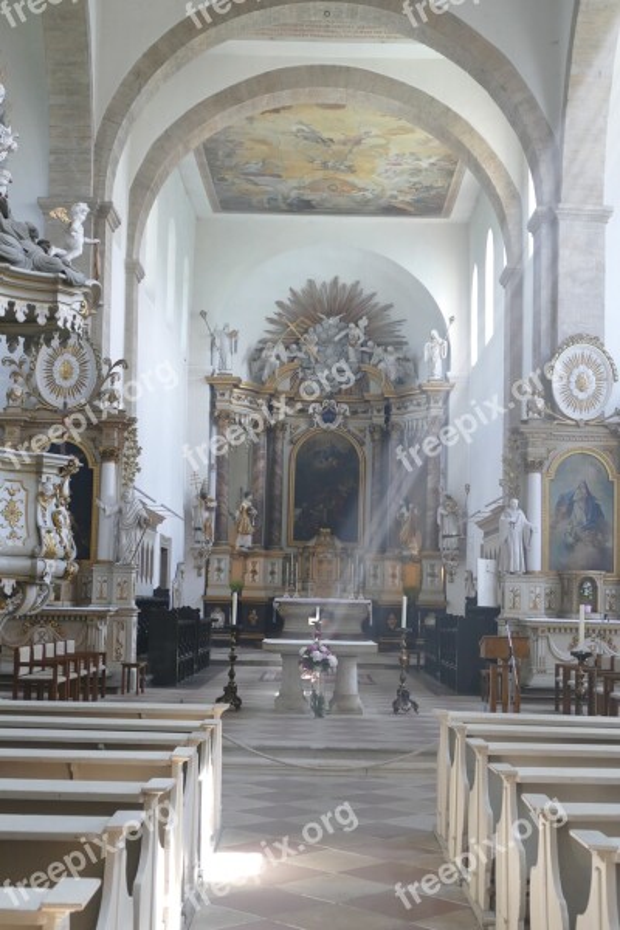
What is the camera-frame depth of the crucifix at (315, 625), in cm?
1301.6
